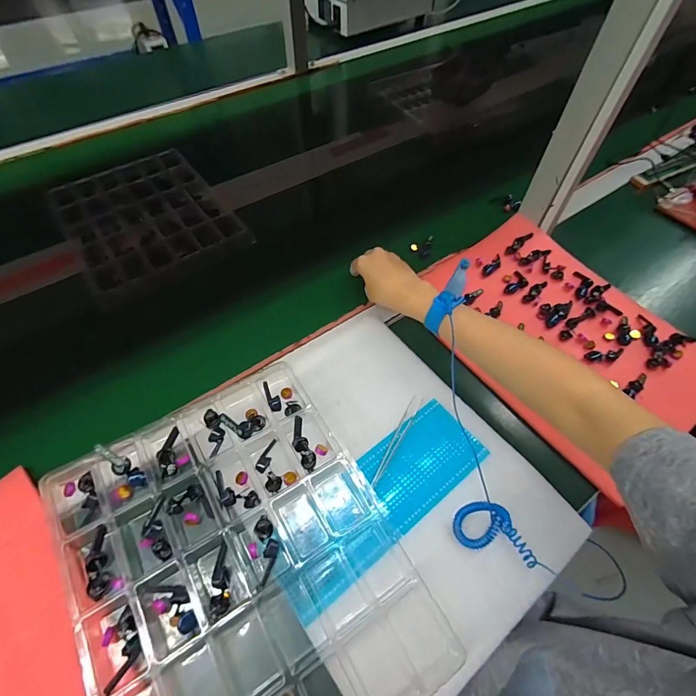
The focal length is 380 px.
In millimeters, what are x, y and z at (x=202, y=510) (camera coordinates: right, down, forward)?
(-129, 145, 336)

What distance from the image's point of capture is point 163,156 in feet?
2.260

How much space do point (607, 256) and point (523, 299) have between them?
0.216 m

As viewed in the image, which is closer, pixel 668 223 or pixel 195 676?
pixel 195 676

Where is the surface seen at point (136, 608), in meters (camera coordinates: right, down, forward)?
(-0.155, 0.191, 0.275)

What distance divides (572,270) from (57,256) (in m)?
0.770

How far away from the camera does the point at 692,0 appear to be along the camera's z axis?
1.198 metres

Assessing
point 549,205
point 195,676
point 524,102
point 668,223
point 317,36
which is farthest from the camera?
point 317,36

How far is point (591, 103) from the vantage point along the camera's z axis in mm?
449

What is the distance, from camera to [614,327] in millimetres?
494

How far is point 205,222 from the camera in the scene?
59.7 cm

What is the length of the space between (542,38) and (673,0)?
0.818m

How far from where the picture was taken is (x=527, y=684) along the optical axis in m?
0.301

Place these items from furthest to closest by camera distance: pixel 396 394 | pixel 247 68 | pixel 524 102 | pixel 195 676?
pixel 247 68, pixel 524 102, pixel 396 394, pixel 195 676

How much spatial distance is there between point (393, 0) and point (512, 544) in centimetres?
141.8

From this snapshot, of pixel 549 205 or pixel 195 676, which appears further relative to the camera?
pixel 549 205

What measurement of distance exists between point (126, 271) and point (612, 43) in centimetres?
65.2

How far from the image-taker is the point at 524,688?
0.988ft

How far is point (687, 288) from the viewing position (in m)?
0.533

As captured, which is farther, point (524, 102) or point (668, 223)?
point (524, 102)

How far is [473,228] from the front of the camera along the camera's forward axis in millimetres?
670

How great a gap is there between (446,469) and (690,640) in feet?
0.673

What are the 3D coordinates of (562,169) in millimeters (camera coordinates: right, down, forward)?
(292, -243, 513)
